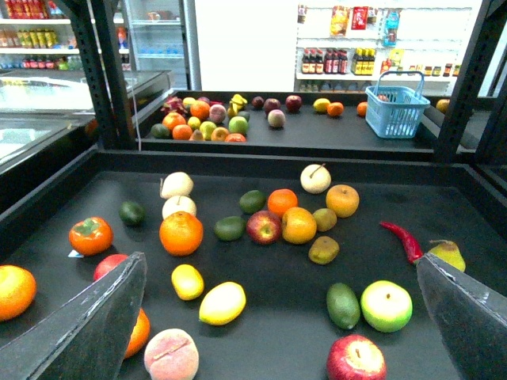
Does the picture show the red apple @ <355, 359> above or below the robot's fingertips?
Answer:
The red apple @ <355, 359> appears below the robot's fingertips in the picture.
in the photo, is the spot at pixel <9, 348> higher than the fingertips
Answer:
No.
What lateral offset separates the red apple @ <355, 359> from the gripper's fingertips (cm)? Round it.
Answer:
My estimate is 14 cm to the right.
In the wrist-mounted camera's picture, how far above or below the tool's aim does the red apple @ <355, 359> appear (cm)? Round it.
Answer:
I'd say 36 cm down.
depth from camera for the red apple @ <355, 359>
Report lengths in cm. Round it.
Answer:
About 45 cm.
